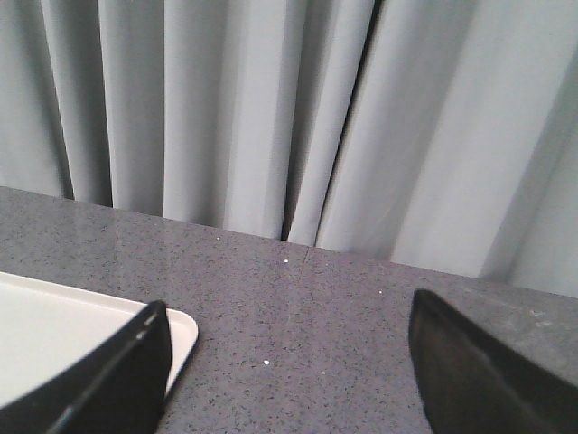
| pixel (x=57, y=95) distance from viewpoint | 63 cm |
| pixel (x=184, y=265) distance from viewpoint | 58 cm |
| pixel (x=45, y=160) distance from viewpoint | 69 cm |
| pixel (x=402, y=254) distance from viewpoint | 69 cm |
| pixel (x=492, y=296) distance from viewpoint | 60 cm |
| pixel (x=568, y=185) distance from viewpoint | 59 cm |
